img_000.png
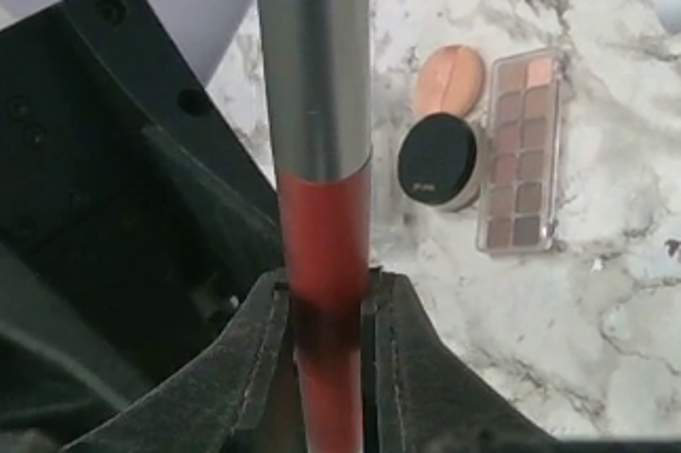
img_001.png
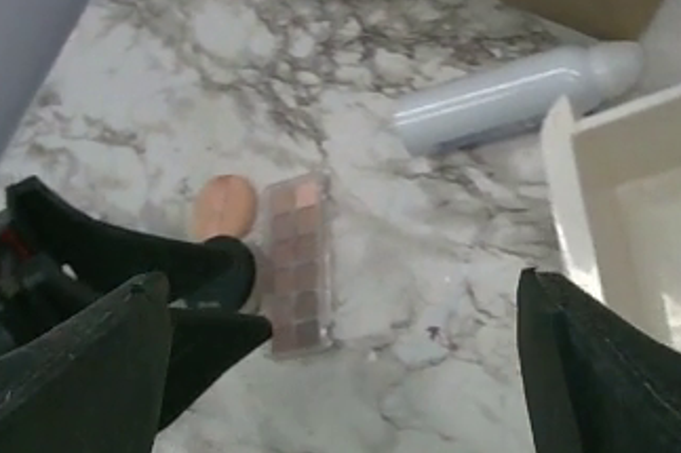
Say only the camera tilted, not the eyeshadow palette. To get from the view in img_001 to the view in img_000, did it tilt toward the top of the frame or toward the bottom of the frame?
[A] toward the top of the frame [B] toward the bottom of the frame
[B] toward the bottom of the frame
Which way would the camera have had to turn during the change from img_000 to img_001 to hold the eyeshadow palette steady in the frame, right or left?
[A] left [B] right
[A] left
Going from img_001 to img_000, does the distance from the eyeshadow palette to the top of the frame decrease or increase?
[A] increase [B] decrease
[B] decrease
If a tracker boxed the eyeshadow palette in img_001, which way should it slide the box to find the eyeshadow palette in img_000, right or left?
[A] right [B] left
[A] right
